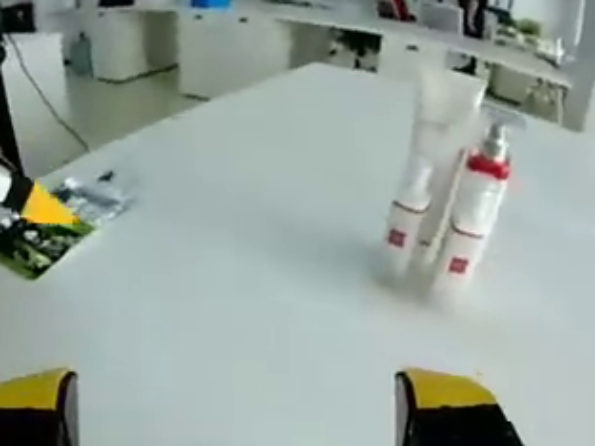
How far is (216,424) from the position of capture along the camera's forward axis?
231 mm

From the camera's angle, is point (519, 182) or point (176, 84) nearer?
point (519, 182)

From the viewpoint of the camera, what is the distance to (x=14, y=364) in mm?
230

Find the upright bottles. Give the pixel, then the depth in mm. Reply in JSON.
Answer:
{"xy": [441, 197], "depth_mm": 321}

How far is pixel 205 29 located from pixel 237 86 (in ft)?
1.680

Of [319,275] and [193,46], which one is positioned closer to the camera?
[319,275]

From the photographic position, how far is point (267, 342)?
295 mm

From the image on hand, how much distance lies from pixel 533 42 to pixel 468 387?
5292 mm

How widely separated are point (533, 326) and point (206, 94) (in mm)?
3050

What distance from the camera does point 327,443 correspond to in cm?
23.0

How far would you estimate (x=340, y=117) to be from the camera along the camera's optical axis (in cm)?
73.3

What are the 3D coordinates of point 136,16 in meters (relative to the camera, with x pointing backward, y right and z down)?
(-3.178, -1.450, -1.933)

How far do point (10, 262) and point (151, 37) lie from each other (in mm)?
3802

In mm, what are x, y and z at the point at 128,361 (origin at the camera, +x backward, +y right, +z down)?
(-260, -118, 102)

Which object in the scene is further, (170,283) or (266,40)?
(266,40)

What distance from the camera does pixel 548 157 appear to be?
70.3cm

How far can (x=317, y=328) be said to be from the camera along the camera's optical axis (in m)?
0.311

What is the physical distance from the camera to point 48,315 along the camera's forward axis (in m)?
0.277
